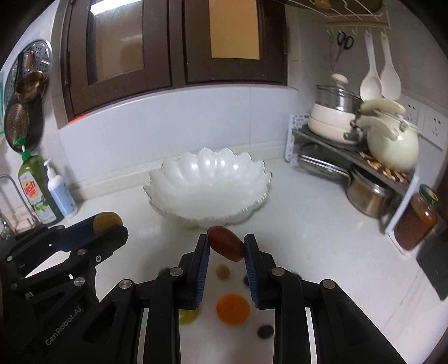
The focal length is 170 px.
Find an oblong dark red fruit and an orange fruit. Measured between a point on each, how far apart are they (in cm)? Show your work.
Oblong dark red fruit: pixel (226, 243), depth ≈ 11.4 cm
Orange fruit: pixel (233, 308), depth ≈ 18.5 cm
Gap in the image plane ≈ 11.4 cm
Depth gap = 18.5 − 11.4 = 7.1 cm
Total distance = √(gap in the image plane² + depth gap²) = √(11.4² + 7.1²) = 13.4 cm
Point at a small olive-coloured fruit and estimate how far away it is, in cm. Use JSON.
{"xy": [223, 271], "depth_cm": 24.9}
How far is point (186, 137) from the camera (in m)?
0.47
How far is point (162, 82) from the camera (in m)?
0.41
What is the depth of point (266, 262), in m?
0.09
